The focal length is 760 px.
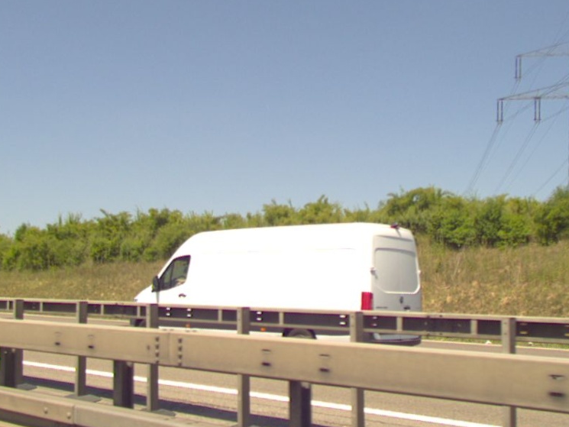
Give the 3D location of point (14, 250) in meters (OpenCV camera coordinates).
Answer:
(-19.64, 2.65, 54.32)

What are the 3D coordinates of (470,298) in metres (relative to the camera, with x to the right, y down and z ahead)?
(2.90, 1.30, 12.05)

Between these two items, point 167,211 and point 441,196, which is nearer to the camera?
point 441,196

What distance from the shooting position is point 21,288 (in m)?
50.4

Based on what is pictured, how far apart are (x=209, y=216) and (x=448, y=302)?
1391 inches

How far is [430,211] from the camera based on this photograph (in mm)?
37417

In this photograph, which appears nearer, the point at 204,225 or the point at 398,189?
the point at 398,189

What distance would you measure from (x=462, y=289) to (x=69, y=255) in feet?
139

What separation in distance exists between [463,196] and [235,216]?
14.4 metres

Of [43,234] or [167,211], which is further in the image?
[43,234]

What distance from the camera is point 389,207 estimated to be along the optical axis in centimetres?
3854

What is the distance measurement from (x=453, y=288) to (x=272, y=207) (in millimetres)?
31409

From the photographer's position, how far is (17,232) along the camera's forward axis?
59608 mm

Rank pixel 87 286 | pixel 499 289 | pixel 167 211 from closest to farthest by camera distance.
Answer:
pixel 499 289 < pixel 87 286 < pixel 167 211

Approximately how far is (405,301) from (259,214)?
1233 inches

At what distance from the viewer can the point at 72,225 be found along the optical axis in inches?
2199

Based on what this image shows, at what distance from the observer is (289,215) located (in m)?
42.2

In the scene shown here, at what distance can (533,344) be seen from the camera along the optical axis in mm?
5533

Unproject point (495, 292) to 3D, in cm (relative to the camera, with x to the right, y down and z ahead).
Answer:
(323, 119, 1187)

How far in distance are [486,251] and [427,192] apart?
26522mm

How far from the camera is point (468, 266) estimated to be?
12.2 metres

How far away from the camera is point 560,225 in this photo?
32226 millimetres

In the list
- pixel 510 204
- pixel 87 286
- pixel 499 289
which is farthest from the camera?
pixel 87 286
